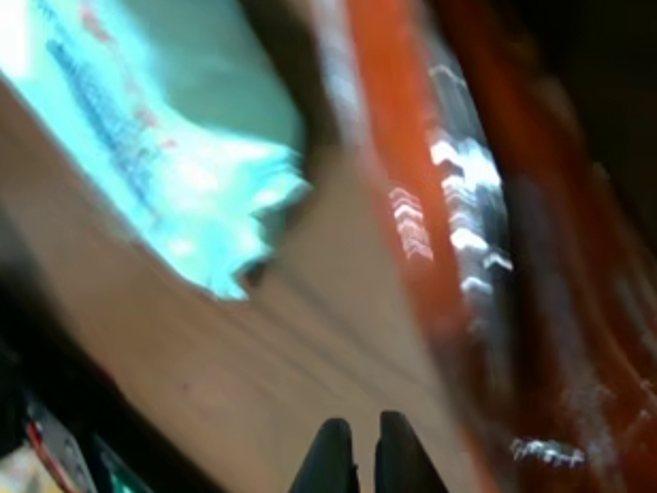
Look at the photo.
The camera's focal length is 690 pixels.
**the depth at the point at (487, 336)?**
84 millimetres.

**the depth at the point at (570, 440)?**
86 millimetres.

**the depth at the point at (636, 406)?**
89 millimetres.

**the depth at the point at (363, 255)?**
153 millimetres.

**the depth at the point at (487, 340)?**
84 millimetres.

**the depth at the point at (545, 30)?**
96 millimetres.

